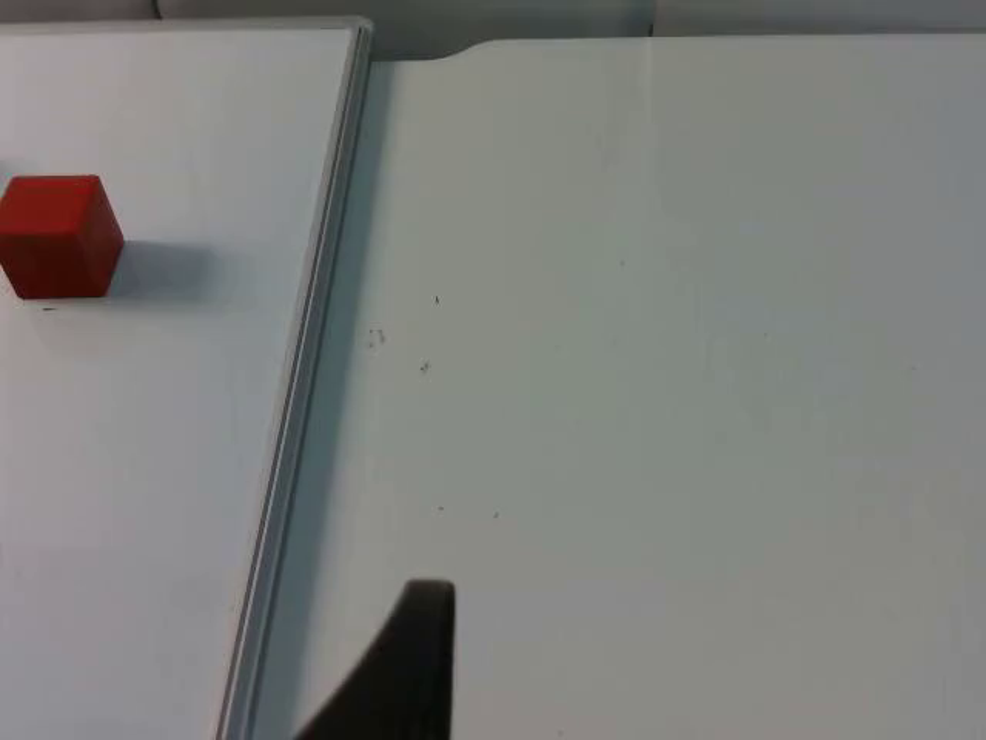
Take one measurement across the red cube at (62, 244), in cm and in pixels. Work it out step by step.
Real span: about 6.9 cm
Endpoints: (62, 176), (62, 298)
Apparent span = 298 - 176 = 122 px
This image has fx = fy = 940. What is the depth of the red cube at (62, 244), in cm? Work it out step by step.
Distance = focal length * real span / apparent span = 940 * 6.9 / 122 = 53.2 cm
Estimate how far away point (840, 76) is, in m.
0.705
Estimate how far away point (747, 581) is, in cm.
43.1
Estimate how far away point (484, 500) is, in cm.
46.4
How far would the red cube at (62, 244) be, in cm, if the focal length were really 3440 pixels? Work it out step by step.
Distance = focal length * real span / apparent span = 3440 * 6.9 / 122 = 194.6 cm
